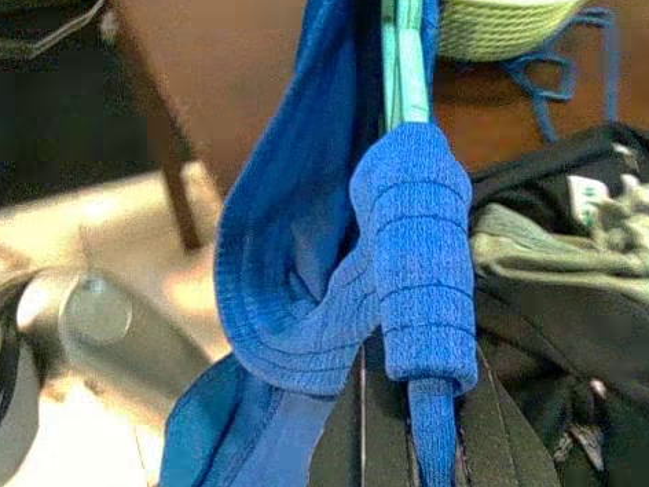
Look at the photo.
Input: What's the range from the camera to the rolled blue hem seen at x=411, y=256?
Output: 0.085 m
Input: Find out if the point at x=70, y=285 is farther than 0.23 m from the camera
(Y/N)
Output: Y
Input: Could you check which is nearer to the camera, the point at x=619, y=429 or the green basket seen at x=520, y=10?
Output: the point at x=619, y=429
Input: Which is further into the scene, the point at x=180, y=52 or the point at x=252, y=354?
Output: the point at x=180, y=52
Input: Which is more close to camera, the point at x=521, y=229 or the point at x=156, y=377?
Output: the point at x=521, y=229
